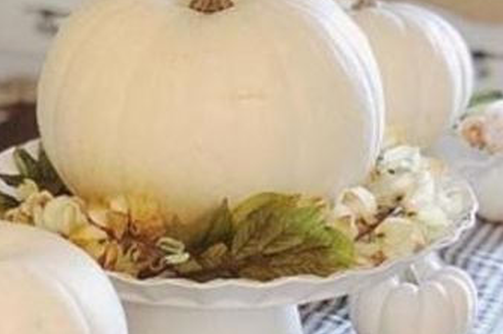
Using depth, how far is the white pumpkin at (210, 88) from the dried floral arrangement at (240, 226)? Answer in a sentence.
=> The white pumpkin at (210, 88) and the dried floral arrangement at (240, 226) are 0.3ft apart.
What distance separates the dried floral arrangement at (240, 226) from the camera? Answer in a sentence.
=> The camera's distance to the dried floral arrangement at (240, 226) comes out to 6.2ft.
